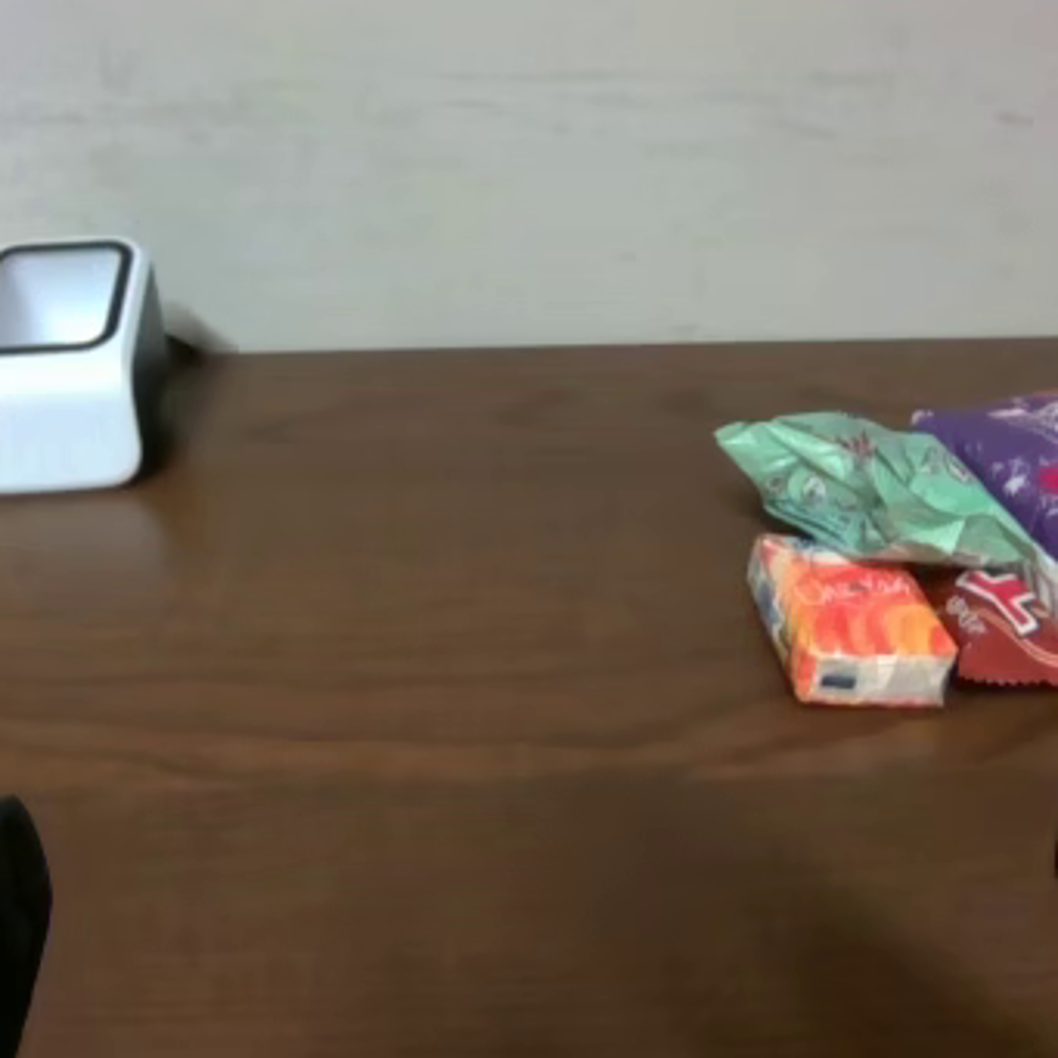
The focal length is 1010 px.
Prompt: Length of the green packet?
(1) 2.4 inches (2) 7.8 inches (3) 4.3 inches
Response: (3) 4.3 inches

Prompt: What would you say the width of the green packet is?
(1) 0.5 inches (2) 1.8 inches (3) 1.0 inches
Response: (2) 1.8 inches

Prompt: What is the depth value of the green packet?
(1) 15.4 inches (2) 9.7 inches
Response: (1) 15.4 inches

